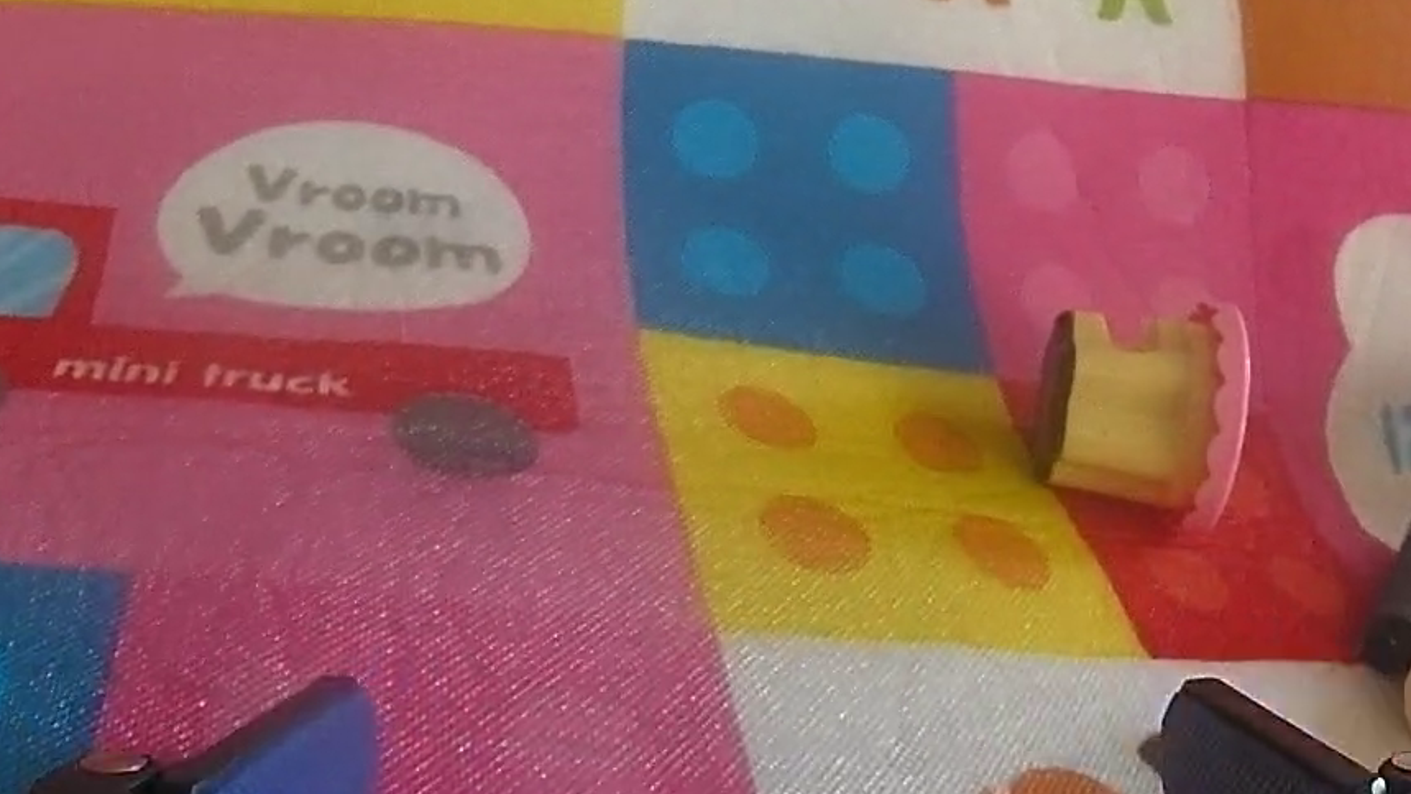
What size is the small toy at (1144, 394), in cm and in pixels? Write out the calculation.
Real span ≈ 4.1 cm
Edges: (1126, 498), (1157, 322)
Apparent span = √((1157 − 1126)² + (498 − 322)²) = 179 px
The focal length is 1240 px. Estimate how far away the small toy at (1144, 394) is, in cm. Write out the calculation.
Distance from the camera = focal length × real span / apparent span = 1240 × 4.1 / 179 = 28.4 cm
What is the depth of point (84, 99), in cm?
27.7
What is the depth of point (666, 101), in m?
0.328
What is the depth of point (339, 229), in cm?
28.1
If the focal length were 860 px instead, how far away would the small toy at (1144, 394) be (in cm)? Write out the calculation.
Distance from the camera = focal length × real span / apparent span = 860 × 4.1 / 179 = 19.7 cm
